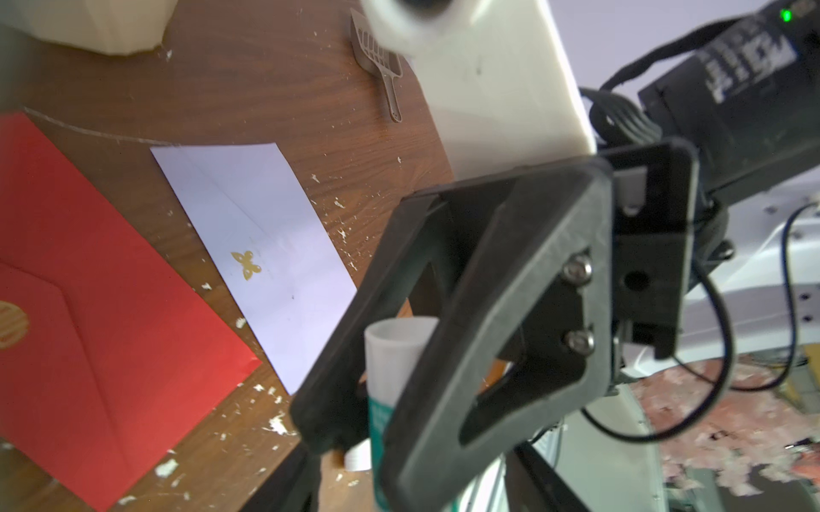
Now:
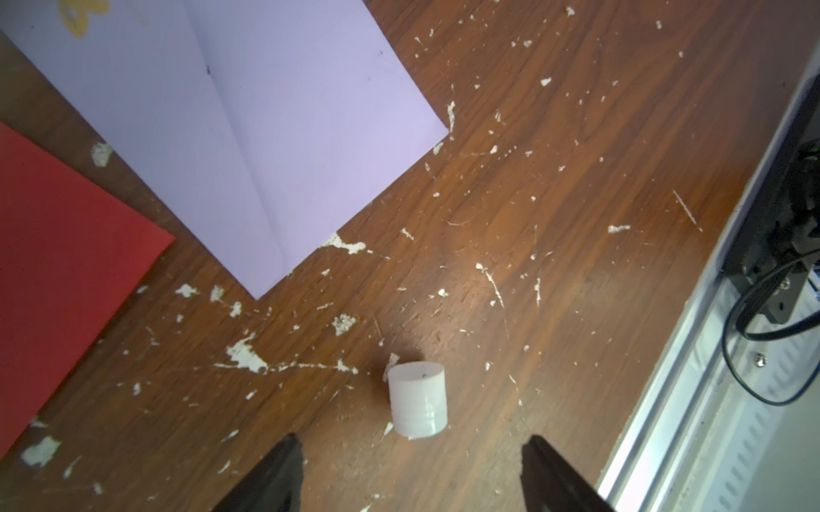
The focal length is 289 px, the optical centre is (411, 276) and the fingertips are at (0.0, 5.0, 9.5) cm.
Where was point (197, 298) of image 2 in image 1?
[262, 392]
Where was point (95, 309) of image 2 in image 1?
[220, 391]
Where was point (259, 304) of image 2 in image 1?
[289, 398]
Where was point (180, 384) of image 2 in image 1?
[243, 437]
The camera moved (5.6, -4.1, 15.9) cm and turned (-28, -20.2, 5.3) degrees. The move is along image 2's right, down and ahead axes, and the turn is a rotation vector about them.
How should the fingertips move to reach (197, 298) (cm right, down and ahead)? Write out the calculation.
Match in image 1: (262, 392)
Lens distortion: small
With the camera's turn undone = (262, 392) rotated by (28, 20.2, -5.3) degrees = (385, 247)
Shift in x = 385 - 197 = 188 px
Pixels from centre = 385 - 411 = -26 px
Depth = (focal length * move right - pixels from centre * move ahead) / shift = (289 * 5.6 - (-26) * 15.9) / 188 = (1618.4 - (-413.4)) / 188 = 2031.8 / 188 = 10.8 cm
Right of the camera = (x - centre x) * depth / focal length = (197 - 411) * 10.8 / 289 = -8.0 cm
Down from the camera = (y - centre y) * depth / focal length = (298 - 276) * 10.8 / 289 = 0.8 cm
From the fingertips = (right, down, depth) - fingertips = (-8.0, 0.8, 10.8) - (0.0, 5.0, 9.5) = (-8.0, -4.2, 1.3) cm
If I closed now, would that point be between the fingertips? no
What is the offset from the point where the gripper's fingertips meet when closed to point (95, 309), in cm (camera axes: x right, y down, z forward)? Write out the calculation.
Match in image 1: (220, 391)
Lens distortion: small
With the camera's turn undone = (220, 391) rotated by (28, 20.2, -5.3) degrees = (354, 247)
Shift in x = 354 - 95 = 259 px
Pixels from centre = 354 - 411 = -57 px
Depth = (focal length * move right - pixels from centre * move ahead) / shift = (289 * 5.6 - (-57) * 15.9) / 259 = (1618.4 - (-906.3)) / 259 = 2524.7 / 259 = 9.7 cm
Right of the camera = (x - centre x) * depth / focal length = (95 - 411) * 9.7 / 289 = -10.6 cm
Down from the camera = (y - centre y) * depth / focal length = (309 - 276) * 9.7 / 289 = 1.1 cm
From the fingertips = (right, down, depth) - fingertips = (-10.6, 1.1, 9.7) - (0.0, 5.0, 9.5) = (-10.6, -3.9, 0.2) cm
If I closed now, would that point be between the fingertips? no
